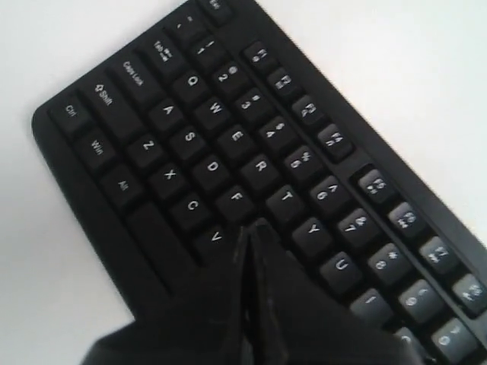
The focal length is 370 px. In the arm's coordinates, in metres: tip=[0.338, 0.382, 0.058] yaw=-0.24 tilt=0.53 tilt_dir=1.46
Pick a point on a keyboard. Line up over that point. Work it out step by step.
Keyboard: at (213, 137)
Where the gripper would land: (252, 261)
Gap right in the picture ~ -0.019 m
Gap up in the picture ~ 0.058 m
Picture right, in the arm's axes = (cos(yaw), sin(yaw)) = (cos(-0.24), sin(-0.24)) = (0.971, -0.238)
Picture up, in the arm's axes = (-sin(yaw), cos(yaw)) = (0.238, 0.971)
Move = gap right * picture right + gap up * picture up = -0.019 * (0.971, -0.238) + 0.058 * (0.238, 0.971) = (-0.005, 0.061) m
Target = tip + move = (0.338, 0.382) + (-0.005, 0.061) = (0.333, 0.443) m
Distance to move = sqrt((-0.005)**2 + 0.061**2) = 0.061 m
Already lined up (within 0.02 m)? 0.061 >= 0.02, so no
